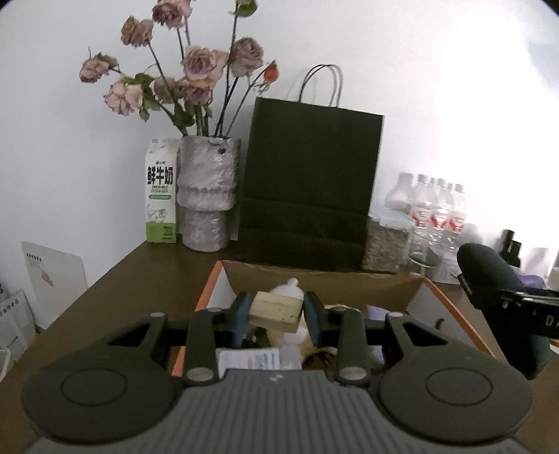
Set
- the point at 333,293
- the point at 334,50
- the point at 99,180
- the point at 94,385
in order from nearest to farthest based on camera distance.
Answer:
1. the point at 94,385
2. the point at 333,293
3. the point at 334,50
4. the point at 99,180

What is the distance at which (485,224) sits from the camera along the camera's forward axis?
60.9 centimetres

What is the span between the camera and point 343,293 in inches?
15.09

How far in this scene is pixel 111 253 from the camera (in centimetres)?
69.5

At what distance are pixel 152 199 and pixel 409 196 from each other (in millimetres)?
603

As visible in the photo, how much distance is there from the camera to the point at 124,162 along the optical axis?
1.979 ft

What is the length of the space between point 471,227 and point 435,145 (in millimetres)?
246

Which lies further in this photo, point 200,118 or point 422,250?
point 422,250

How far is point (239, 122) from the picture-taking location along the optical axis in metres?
0.556

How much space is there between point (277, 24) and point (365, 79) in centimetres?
25.0

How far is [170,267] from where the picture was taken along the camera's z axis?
0.468 m

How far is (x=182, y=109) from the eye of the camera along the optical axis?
0.454m

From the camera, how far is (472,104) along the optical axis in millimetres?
501

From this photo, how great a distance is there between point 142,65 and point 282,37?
14.51 inches

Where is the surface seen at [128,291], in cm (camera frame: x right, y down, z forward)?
(-24.6, 9.5, 37.3)

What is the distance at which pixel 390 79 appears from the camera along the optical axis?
508mm

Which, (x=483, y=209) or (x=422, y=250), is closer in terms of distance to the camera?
(x=422, y=250)

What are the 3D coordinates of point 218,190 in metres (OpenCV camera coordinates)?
(-0.117, -0.086, 0.503)

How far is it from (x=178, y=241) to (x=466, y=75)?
0.884 m

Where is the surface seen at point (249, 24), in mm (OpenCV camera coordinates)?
(-66, -504, 477)

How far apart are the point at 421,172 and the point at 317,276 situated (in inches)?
17.04

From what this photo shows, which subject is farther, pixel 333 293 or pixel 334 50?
pixel 334 50

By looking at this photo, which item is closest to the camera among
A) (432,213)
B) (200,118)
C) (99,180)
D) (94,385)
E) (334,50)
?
(94,385)
